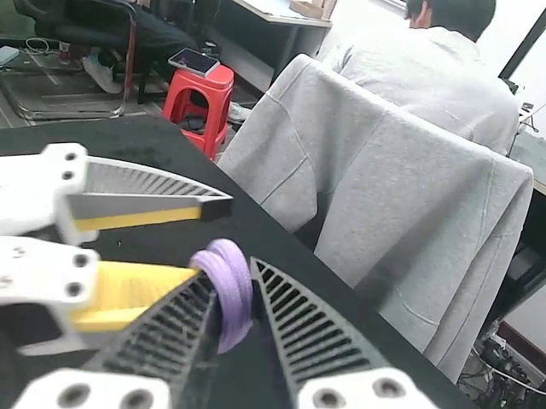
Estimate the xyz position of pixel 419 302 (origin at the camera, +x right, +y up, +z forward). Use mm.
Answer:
(257, -174, 658)

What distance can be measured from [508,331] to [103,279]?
6.247 feet

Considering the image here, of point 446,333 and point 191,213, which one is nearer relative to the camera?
point 191,213

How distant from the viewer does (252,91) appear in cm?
279.7

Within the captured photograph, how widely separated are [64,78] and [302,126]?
2.082m

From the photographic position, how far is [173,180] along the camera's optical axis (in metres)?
0.196

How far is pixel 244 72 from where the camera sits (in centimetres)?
277.4

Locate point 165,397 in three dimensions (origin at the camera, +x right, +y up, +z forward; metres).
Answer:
(-0.020, -0.038, 0.076)

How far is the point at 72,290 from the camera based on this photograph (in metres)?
0.138

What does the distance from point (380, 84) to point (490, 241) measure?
1.082 ft

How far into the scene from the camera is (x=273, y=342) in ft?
0.317

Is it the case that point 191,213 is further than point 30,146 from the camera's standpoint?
No

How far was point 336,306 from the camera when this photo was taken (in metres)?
0.559

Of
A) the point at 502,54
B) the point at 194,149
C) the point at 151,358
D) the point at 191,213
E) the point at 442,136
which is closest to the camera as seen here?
the point at 151,358

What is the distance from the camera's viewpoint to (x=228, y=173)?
722mm

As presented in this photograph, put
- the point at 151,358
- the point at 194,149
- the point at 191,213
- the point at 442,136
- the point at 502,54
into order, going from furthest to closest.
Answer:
the point at 502,54
the point at 194,149
the point at 442,136
the point at 191,213
the point at 151,358

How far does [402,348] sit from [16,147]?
65.9cm

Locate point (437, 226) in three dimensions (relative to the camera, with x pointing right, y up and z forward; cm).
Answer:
(25.6, -3.9, 58.6)

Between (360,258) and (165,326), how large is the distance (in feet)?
1.876

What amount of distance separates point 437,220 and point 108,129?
0.595m

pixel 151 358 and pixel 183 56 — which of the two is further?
pixel 183 56

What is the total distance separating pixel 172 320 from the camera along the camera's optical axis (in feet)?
0.324

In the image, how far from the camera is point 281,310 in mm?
105
